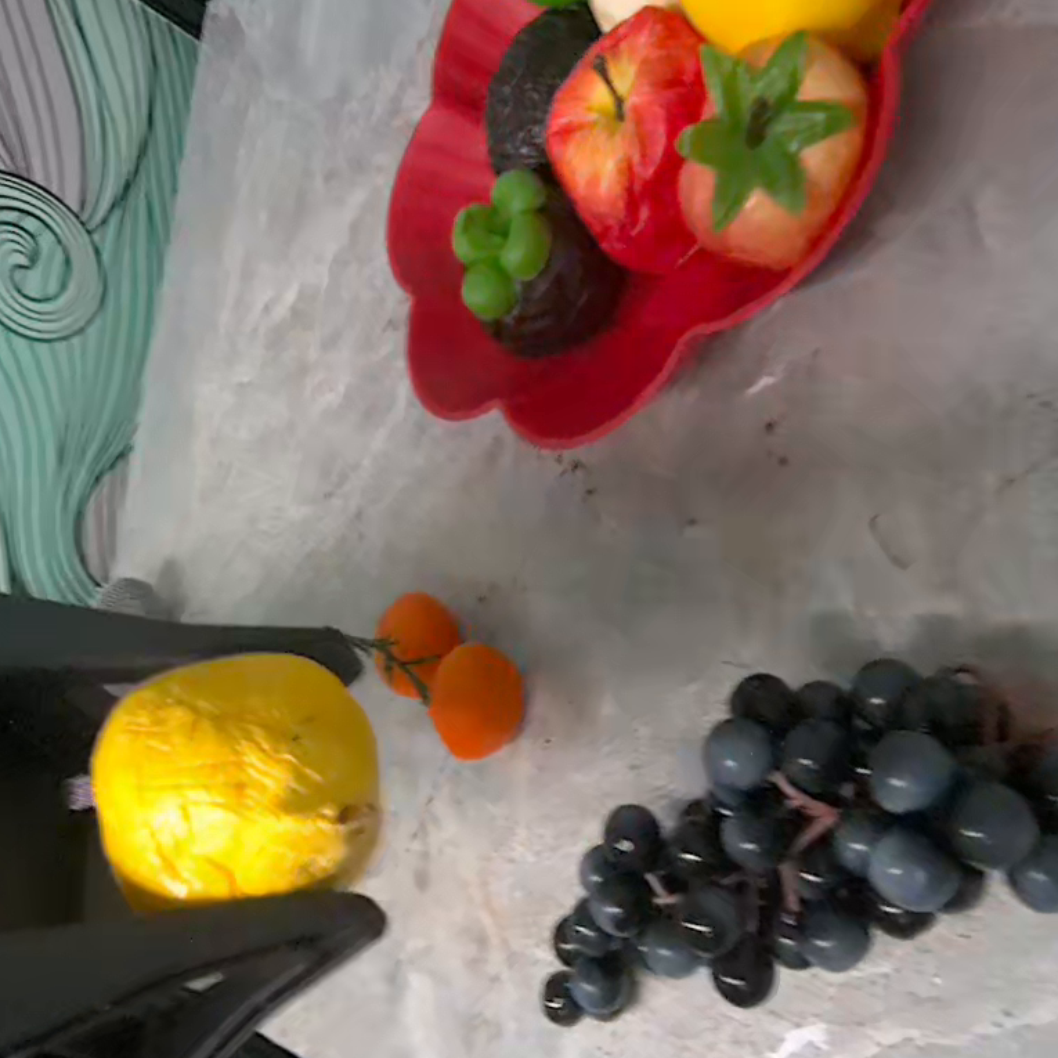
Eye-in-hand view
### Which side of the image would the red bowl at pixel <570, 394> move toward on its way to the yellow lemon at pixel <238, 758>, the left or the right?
left

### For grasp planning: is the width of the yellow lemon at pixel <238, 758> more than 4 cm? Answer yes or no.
yes

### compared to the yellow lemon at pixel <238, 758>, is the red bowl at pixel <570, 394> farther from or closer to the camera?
farther

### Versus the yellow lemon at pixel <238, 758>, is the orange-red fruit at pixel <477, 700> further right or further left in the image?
right

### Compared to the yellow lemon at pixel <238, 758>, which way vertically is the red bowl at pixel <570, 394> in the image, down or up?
up

